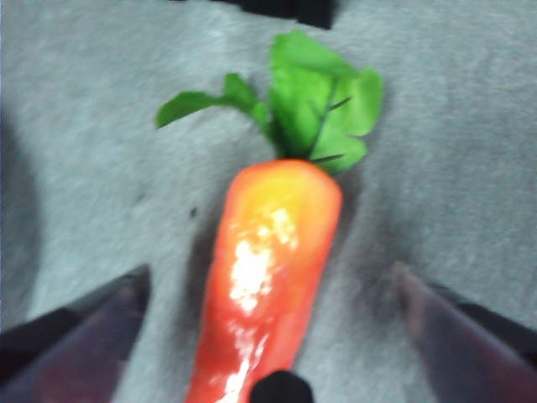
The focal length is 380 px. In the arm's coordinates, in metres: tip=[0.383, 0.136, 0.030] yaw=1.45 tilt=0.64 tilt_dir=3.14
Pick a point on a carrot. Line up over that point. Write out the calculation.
Carrot: pixel (270, 269)
Where the gripper would land: (274, 273)
Gap right in the image: about 0.000 m
Gap up in the image: about 0.000 m
Image right, in the arm's axes = (cos(yaw), sin(yaw)) = (cos(1.45), sin(1.45)) = (0.121, 0.993)
Image up, in the arm's axes = (-sin(yaw), cos(yaw)) = (-0.993, 0.121)
Move = gap right * image right + gap up * image up = 0.000 * (0.121, 0.993) + 0.000 * (-0.993, 0.121) = (0.000, 0.000) m
New position = tip + move = (0.383, 0.136) + (0.000, 0.000) = (0.383, 0.136) m
Length of the move = sqrt(0.000^2 + 0.000^2) = 0.000 m
Lined up before moving (within 0.02 m)? 0.000 < 0.02, so yes
